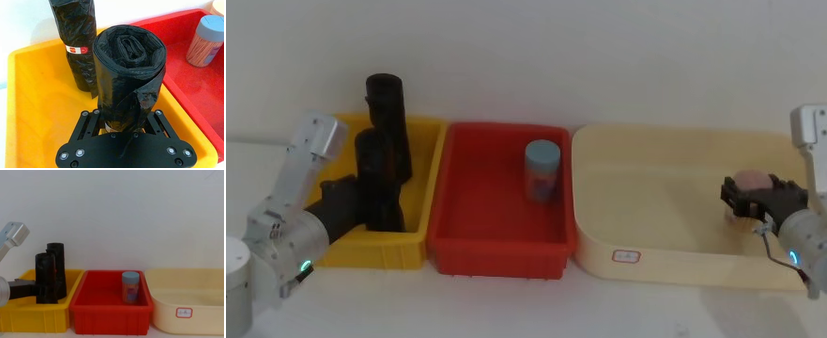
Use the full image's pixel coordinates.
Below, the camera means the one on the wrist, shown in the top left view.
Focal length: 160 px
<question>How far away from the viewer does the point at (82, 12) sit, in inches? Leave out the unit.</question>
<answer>6.7</answer>
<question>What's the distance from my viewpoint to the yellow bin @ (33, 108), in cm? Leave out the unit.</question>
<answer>23.0</answer>
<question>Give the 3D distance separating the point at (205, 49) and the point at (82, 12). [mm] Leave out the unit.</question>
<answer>224</answer>
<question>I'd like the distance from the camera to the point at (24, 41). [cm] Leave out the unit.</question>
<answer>26.0</answer>
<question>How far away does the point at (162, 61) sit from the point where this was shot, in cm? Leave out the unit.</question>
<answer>8.9</answer>
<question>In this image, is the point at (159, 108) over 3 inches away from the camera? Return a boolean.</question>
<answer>true</answer>
